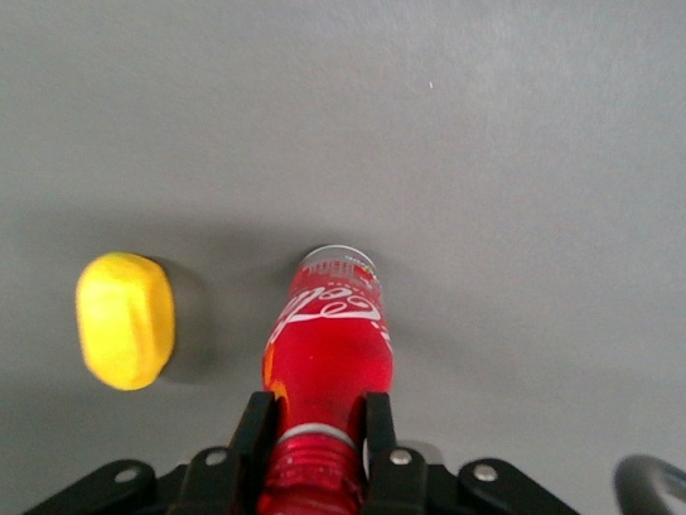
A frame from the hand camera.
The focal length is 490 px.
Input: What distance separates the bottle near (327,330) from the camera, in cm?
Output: 15.9
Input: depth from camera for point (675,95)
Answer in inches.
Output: 10.6
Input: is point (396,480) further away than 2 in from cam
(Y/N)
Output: Y
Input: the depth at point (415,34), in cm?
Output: 26.1
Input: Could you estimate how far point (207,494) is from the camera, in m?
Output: 0.095
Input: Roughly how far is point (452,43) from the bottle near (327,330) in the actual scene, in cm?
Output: 18.6
